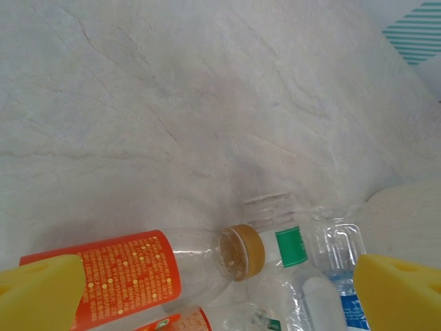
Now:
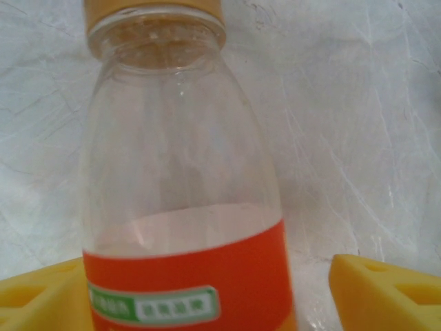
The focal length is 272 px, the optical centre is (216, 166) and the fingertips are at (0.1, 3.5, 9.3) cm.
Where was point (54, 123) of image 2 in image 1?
[45, 188]
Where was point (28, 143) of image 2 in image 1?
[23, 197]
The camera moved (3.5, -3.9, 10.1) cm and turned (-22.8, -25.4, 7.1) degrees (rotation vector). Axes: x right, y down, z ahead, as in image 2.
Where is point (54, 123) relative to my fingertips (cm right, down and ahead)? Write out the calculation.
Match in image 1: (45, 188)
Lens distortion: small
Without the rotation = (45, 188) rotated by (22.8, 25.4, -7.1) degrees = (179, 92)
Shift in x = 179 - 54 = 125 px
Pixels from centre = 179 - 216 = -37 px
Depth = (focal length × move right - pixels from centre × move ahead) / shift = (272 × 3.5 - (-37) × 10.1) / 125 = (952 - (-373.7)) / 125 = 1325.7 / 125 = 10.6 cm
Right of the camera = (x - centre x) × depth / focal length = (54 - 216) × 10.6 / 272 = -6.3 cm
Down from the camera = (y - centre y) × depth / focal length = (123 - 166) × 10.6 / 272 = -1.7 cm
Offset = (right, down, depth) - fingertips = (-6.3, -1.7, 10.6) - (0.1, 3.5, 9.3) = (-6.4, -5.2, 1.3) cm
Would closing now pinch that exact spot? no
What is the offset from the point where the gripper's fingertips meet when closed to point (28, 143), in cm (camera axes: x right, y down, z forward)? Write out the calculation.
Match in image 1: (23, 197)
Lens distortion: small
Without the rotation = (23, 197) rotated by (22.8, 25.4, -7.1) degrees = (165, 103)
Shift in x = 165 - 28 = 137 px
Pixels from centre = 165 - 216 = -51 px
Depth = (focal length × move right - pixels from centre × move ahead) / shift = (272 × 3.5 - (-51) × 10.1) / 137 = (952 - (-515.1)) / 137 = 1467.1 / 137 = 10.7 cm
Right of the camera = (x - centre x) × depth / focal length = (28 - 216) × 10.7 / 272 = -7.4 cm
Down from the camera = (y - centre y) × depth / focal length = (143 - 166) × 10.7 / 272 = -0.9 cm
Offset = (right, down, depth) - fingertips = (-7.4, -0.9, 10.7) - (0.1, 3.5, 9.3) = (-7.5, -4.4, 1.4) cm
Would closing now pinch that exact spot? no
